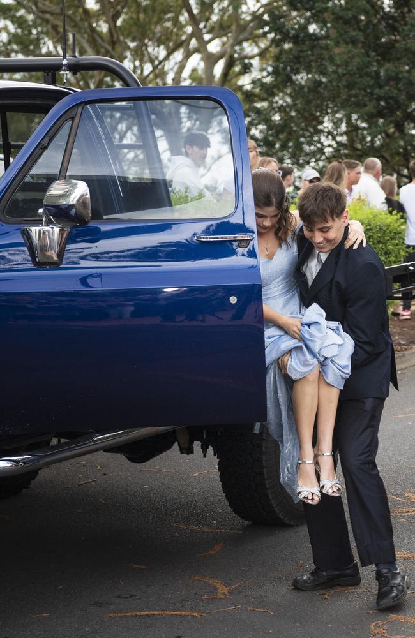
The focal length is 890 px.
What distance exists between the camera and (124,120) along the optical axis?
3.74 metres

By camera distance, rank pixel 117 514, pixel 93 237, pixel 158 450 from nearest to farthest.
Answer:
1. pixel 93 237
2. pixel 158 450
3. pixel 117 514

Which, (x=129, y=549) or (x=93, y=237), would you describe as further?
(x=129, y=549)

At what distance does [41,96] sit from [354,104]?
17320 mm

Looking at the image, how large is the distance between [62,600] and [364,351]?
168 centimetres

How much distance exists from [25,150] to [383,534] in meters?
2.12

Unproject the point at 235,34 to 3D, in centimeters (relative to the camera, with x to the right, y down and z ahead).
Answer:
(67, -685, 2150)

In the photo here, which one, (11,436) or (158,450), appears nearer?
(11,436)

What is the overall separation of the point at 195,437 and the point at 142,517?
1.00m

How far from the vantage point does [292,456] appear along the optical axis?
3.79 meters

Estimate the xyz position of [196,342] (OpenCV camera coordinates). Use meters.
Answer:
(-0.04, 0.09, 3.44)

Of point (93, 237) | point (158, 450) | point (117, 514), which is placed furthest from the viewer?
point (117, 514)

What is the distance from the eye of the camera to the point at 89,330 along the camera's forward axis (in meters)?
3.40

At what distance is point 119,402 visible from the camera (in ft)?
11.4

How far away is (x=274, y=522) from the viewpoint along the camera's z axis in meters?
4.63

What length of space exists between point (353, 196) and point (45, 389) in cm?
763

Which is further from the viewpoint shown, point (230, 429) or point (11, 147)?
point (11, 147)

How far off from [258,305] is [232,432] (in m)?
0.92

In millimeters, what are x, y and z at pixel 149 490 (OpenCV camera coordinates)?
(-352, 1049, 5445)

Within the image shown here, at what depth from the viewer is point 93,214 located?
3582 millimetres

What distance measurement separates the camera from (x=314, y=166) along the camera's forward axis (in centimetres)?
2188

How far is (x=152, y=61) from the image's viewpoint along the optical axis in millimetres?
23891

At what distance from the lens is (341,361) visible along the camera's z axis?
3.53 metres
